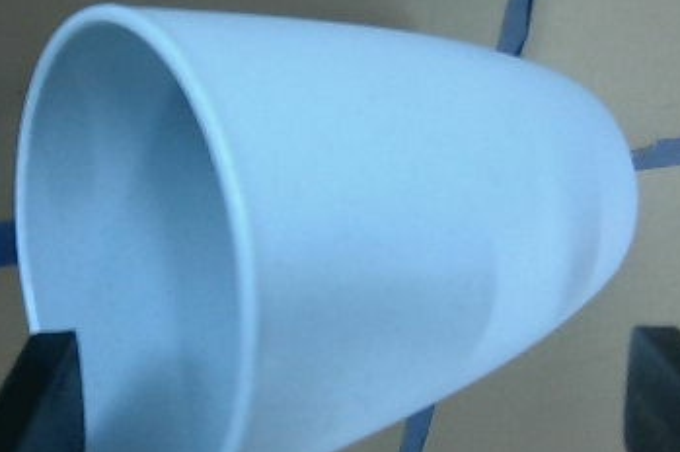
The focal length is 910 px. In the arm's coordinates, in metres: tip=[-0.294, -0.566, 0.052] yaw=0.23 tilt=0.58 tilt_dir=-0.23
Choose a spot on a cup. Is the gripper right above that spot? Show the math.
Cup: at (295, 226)
Where the gripper would land: (352, 352)
Error right in the picture ≈ -0.021 m
Error up in the picture ≈ 0.042 m
Picture right, in the arm's axes = (cos(yaw), sin(yaw)) = (cos(0.23), sin(0.23)) = (0.974, 0.228)
Picture up, in the arm's axes = (-sin(yaw), cos(yaw)) = (-0.228, 0.974)
Move = error right · picture right + error up · picture up = -0.021 · (0.974, 0.228) + 0.042 · (-0.228, 0.974) = (-0.030, 0.036) m
Target = tip + move = (-0.294, -0.566) + (-0.030, 0.036) = (-0.324, -0.530) m
Distance to move = √((-0.030)² + 0.036²) = 0.047 m
Lined up (within 0.02 m)? 0.047 ≥ 0.02, so no
